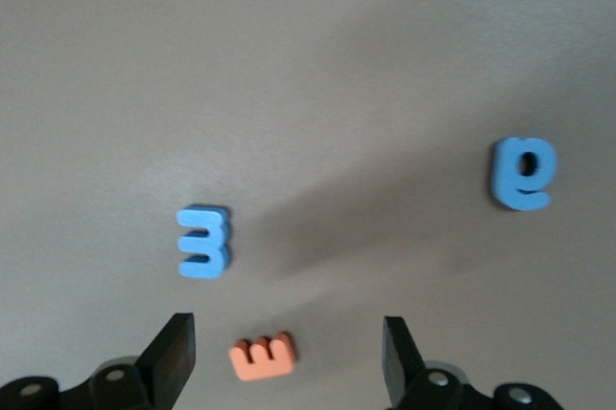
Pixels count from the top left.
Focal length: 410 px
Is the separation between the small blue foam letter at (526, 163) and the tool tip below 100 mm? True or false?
false
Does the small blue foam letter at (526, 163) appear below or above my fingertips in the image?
above
